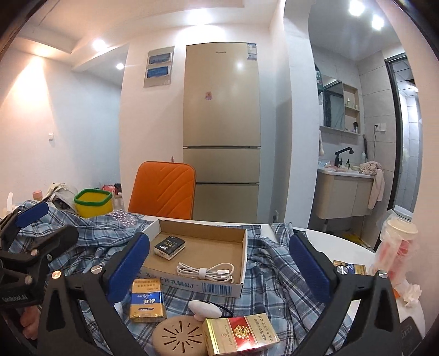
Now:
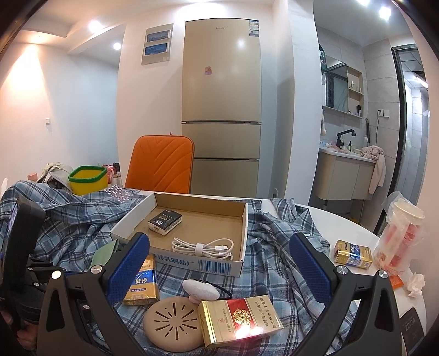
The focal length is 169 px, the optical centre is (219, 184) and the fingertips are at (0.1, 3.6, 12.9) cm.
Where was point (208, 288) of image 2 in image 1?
[211, 307]
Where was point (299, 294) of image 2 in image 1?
[295, 312]
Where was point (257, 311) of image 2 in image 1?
[256, 327]
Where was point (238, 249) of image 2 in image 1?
[238, 272]
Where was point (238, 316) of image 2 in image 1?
[239, 331]
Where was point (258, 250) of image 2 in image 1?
[257, 273]
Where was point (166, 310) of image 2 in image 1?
[173, 327]
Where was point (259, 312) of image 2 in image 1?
[258, 328]
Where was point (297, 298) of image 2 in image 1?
[293, 315]
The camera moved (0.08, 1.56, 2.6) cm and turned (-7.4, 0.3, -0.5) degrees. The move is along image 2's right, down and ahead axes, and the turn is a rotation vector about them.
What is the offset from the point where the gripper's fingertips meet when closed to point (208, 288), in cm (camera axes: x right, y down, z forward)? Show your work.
In image 1: (211, 307)
Lens distortion: too large to triangulate
Depth by eye ≈ 16.3 cm
Right of the camera ≈ -1.2 cm
Down from the camera ≈ 11.6 cm
Offset = (right, down, depth) - fingertips = (-1.2, 11.6, 16.3) - (0.1, 3.6, 12.9) = (-1.3, 8.0, 3.4) cm
Is that point where the fingertips would close? no
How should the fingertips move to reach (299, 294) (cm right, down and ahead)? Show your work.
In image 1: (295, 312)
Lens distortion: too large to triangulate
Depth by eye ≈ 17.8 cm
Right of the camera ≈ 11.1 cm
Down from the camera ≈ 15.3 cm
Offset = (right, down, depth) - fingertips = (11.1, 15.3, 17.8) - (0.1, 3.6, 12.9) = (11.0, 11.7, 4.9) cm
Is that point where the fingertips would close? no
